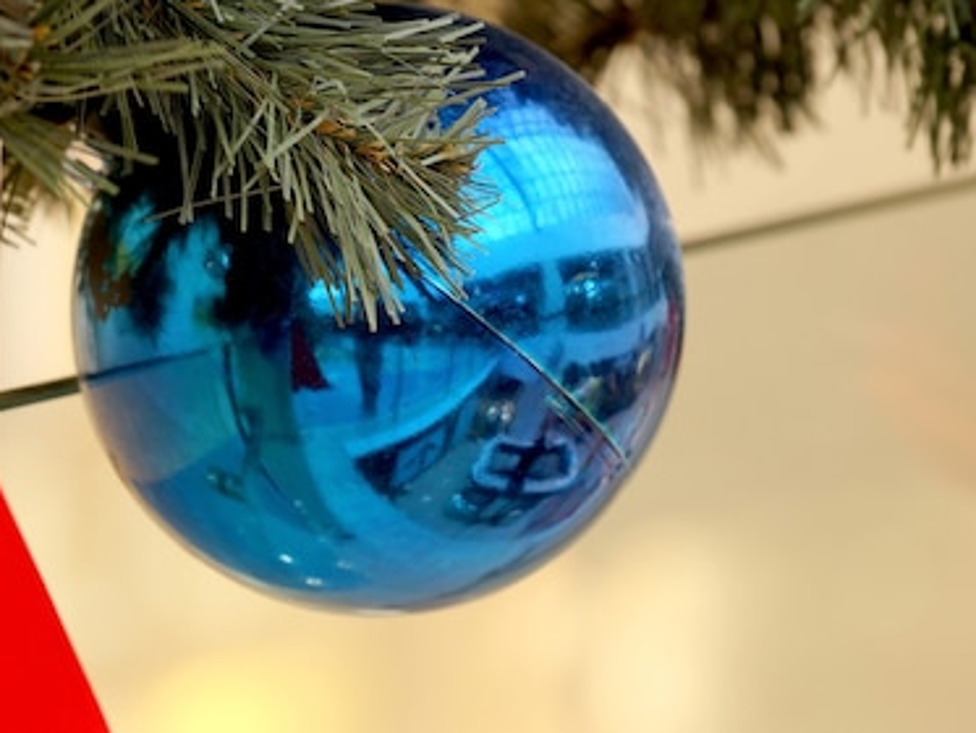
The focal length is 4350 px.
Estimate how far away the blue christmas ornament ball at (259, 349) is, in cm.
96.5
